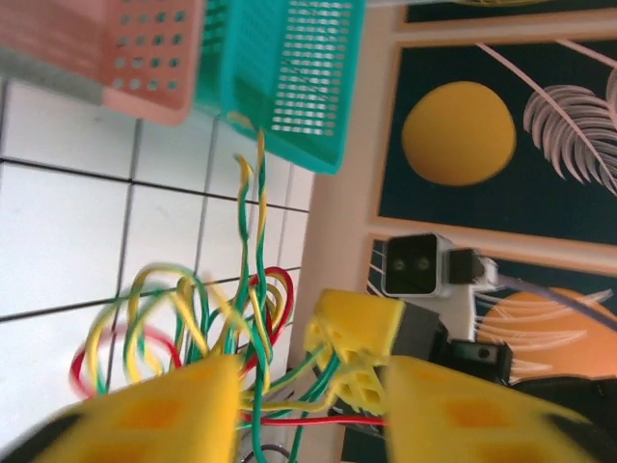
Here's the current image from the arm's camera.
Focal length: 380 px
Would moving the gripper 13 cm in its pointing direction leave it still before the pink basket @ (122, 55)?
Yes
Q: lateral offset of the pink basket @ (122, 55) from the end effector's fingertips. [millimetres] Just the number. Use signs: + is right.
-131
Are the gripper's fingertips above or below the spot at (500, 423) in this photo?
Above
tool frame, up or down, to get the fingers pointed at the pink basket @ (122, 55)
up
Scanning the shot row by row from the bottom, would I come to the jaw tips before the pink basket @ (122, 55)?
Yes
